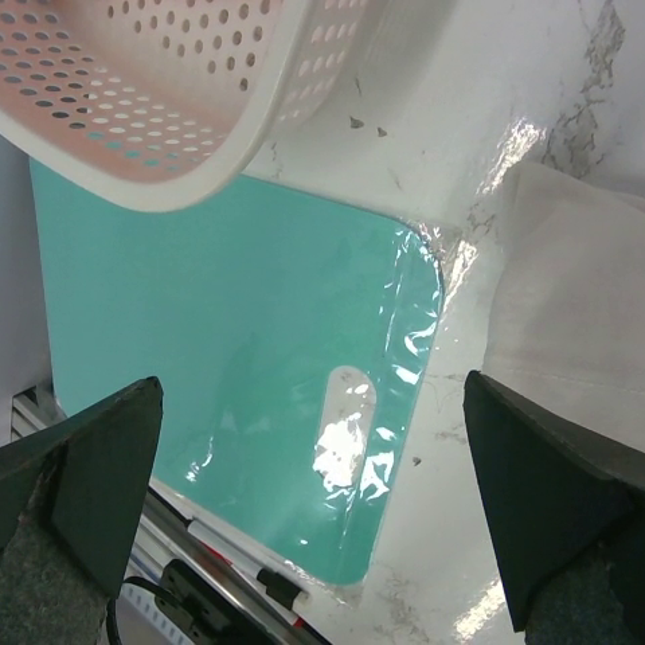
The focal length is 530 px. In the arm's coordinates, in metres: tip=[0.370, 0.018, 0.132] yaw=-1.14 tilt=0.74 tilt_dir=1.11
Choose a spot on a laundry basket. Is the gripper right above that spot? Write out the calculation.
Laundry basket: at (145, 100)
Where the gripper would land: (438, 293)
Gap right in the picture ≈ -0.157 m
Gap up in the picture ≈ 0.089 m
Picture right, in the arm's axes = (cos(yaw), sin(yaw)) = (cos(-1.14), sin(-1.14)) = (0.418, -0.909)
Picture up, in the arm's axes = (-sin(yaw), cos(yaw)) = (0.909, 0.418)
Move = gap right * picture right + gap up * picture up = -0.157 * (0.418, -0.909) + 0.089 * (0.909, 0.418) = (0.015, 0.180) m
Target = tip + move = (0.370, 0.018) + (0.015, 0.180) = (0.385, 0.198) m
Distance to move = sqrt(0.015^2 + 0.180^2) = 0.181 m
Lined up (within 0.02 m)? 0.181 >= 0.02, so no
